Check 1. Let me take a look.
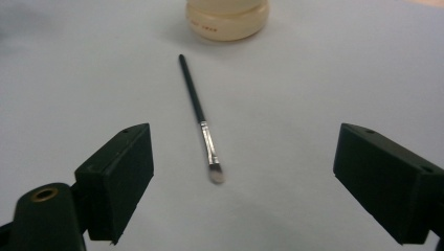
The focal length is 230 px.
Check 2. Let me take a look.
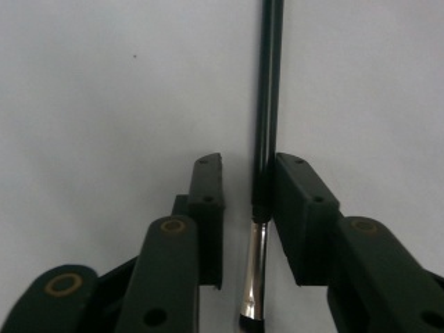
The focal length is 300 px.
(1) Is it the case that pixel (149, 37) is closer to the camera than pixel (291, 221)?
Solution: no
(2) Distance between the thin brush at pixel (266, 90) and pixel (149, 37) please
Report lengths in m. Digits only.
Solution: 0.047
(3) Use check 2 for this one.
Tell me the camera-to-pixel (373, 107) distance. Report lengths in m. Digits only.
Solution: 0.109
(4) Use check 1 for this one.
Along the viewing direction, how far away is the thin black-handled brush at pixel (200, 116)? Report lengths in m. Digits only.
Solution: 0.202
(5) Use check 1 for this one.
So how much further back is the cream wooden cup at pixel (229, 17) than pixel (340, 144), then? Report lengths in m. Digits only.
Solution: 0.148
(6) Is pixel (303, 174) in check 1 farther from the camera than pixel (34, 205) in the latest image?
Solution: yes
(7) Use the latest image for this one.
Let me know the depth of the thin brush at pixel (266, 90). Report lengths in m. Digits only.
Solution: 0.106
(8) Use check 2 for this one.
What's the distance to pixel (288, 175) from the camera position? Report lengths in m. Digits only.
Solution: 0.082
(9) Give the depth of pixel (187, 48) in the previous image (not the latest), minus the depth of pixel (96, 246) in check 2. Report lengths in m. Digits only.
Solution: 0.155
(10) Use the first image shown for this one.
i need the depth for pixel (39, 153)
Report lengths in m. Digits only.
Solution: 0.192
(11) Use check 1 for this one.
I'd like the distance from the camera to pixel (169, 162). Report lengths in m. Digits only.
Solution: 0.180
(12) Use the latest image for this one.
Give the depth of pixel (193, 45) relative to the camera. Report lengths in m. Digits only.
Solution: 0.108
